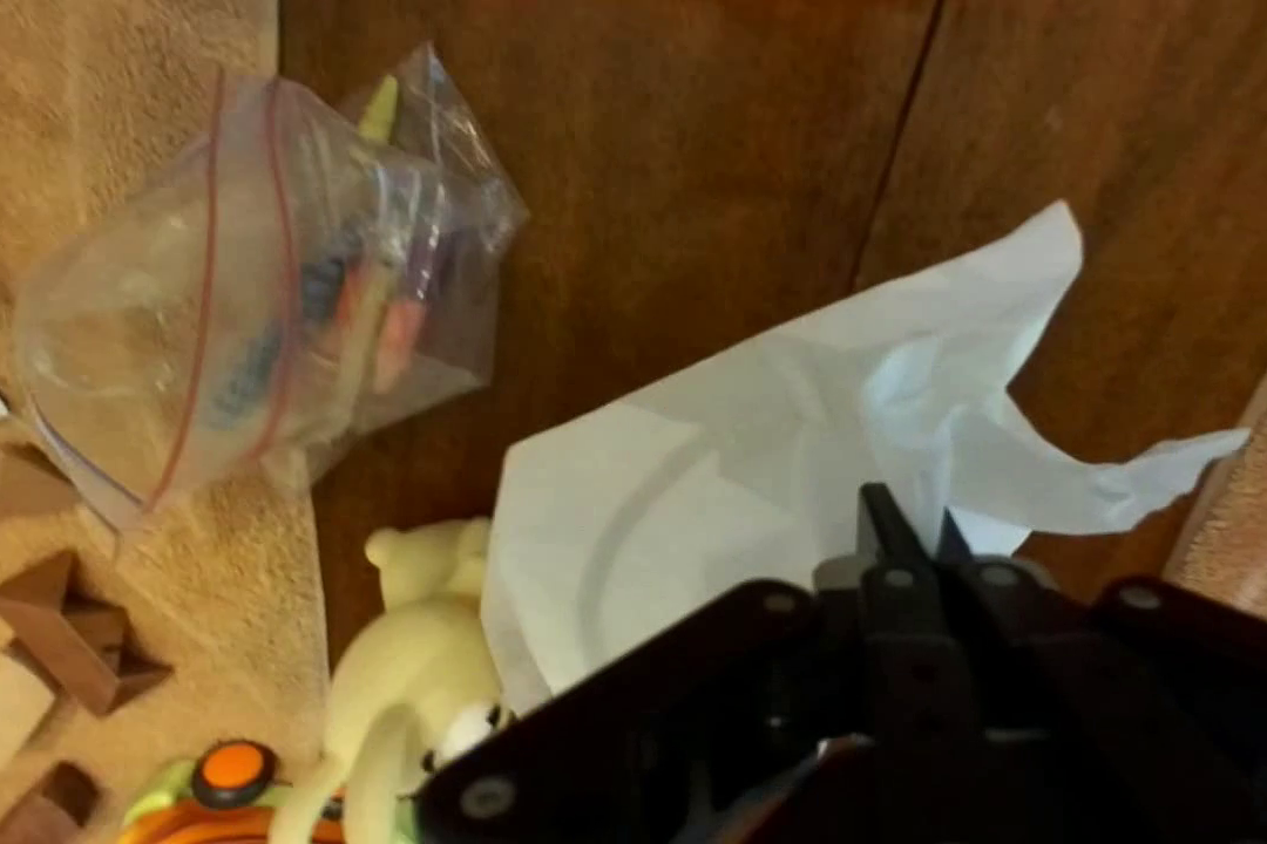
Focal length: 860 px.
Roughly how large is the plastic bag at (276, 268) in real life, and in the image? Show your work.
Actual size ≈ 13.7 cm
Edges: (30, 398), (492, 155)
Apparent size = √((492 − 30)² + (398 − 155)²) = 522 px
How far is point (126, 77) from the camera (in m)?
0.241
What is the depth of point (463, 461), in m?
0.308
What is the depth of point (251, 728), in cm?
36.9
